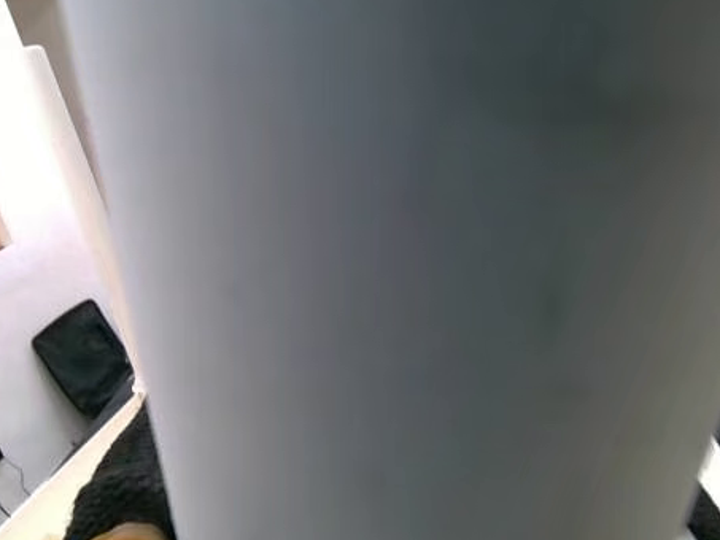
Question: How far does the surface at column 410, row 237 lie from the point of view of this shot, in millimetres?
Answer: ~47 millimetres

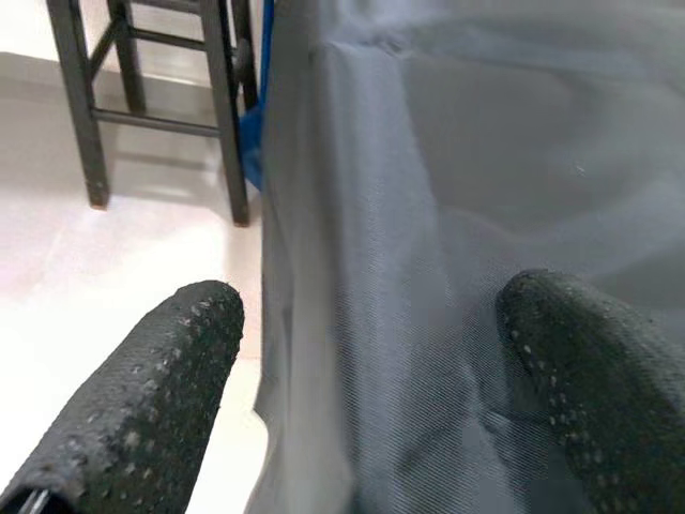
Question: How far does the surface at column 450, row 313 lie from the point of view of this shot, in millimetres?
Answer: ~98 millimetres

